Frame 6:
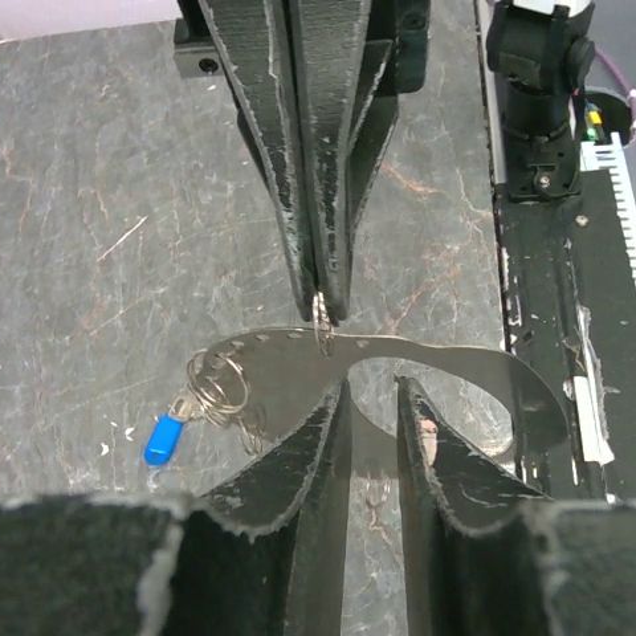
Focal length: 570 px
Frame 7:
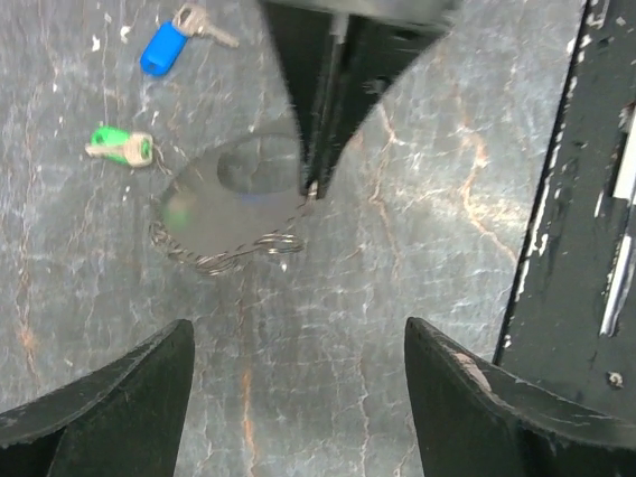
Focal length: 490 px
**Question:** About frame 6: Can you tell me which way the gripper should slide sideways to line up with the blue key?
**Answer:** left

